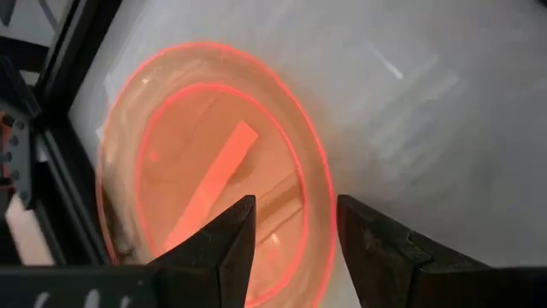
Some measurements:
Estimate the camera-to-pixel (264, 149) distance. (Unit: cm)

14.4 cm

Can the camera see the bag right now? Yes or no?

no

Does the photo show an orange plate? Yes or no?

yes

